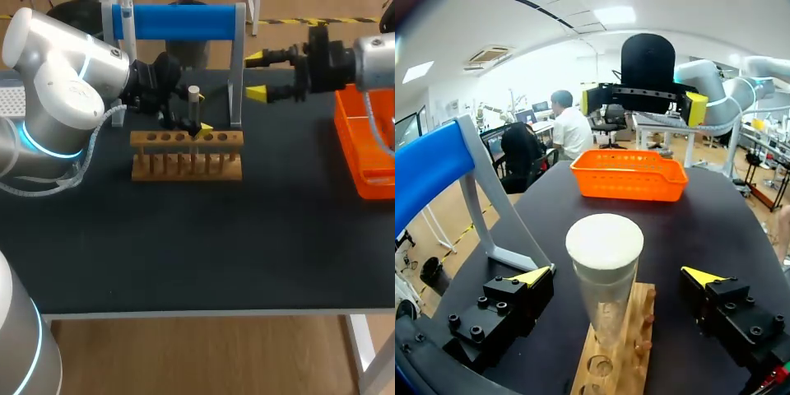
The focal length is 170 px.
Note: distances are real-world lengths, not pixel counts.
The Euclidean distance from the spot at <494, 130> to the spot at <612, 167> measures 95.5 cm.
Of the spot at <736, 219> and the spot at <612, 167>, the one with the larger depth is the spot at <612, 167>.
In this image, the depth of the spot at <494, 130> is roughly 100.7 cm.
